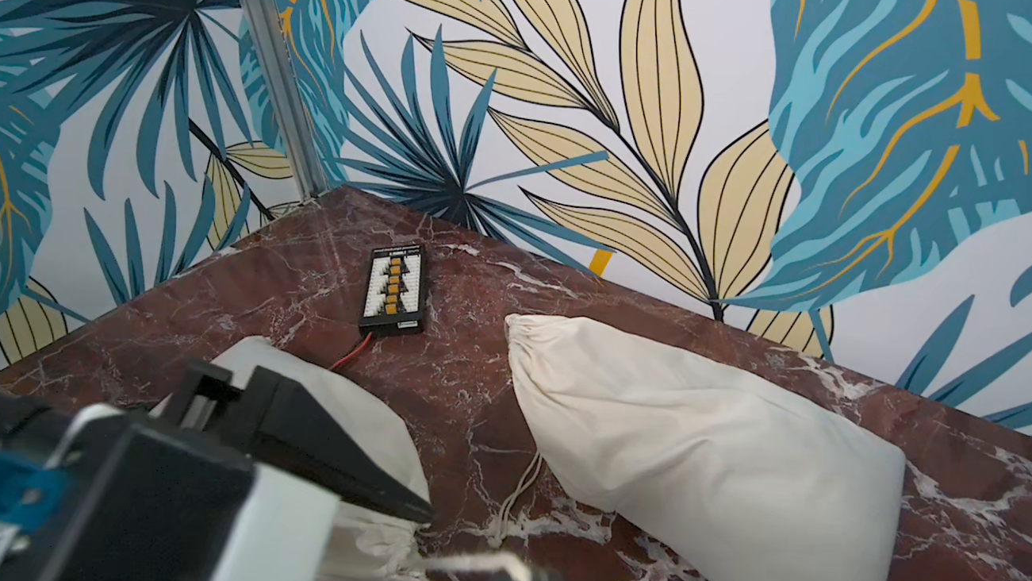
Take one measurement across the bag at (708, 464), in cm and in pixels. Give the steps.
Real size ≈ 12.8 cm
Endpoints: (653, 535), (772, 384)
Size in the image = √((772 − 653)² + (535 − 384)²) = 192 px
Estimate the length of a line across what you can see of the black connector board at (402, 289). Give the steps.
Real size ≈ 7.0 cm
Endpoints: (367, 289), (426, 290)
Size in the image = √((426 − 367)² + (290 − 289)²) = 59 px
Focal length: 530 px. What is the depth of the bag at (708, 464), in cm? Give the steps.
Distance = focal length × real size / size in the image = 530 × 12.8 / 192 = 35.3 cm
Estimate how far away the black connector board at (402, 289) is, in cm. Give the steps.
Distance = focal length × real size / size in the image = 530 × 7.0 / 59 = 62.9 cm
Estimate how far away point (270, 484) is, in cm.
11.1
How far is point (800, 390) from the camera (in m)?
0.50
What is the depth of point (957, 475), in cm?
42.5
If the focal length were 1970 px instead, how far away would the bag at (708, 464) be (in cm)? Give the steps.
Distance = focal length × real size / size in the image = 1970 × 12.8 / 192 = 131.3 cm
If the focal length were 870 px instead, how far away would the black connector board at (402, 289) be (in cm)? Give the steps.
Distance = focal length × real size / size in the image = 870 × 7.0 / 59 = 103.2 cm
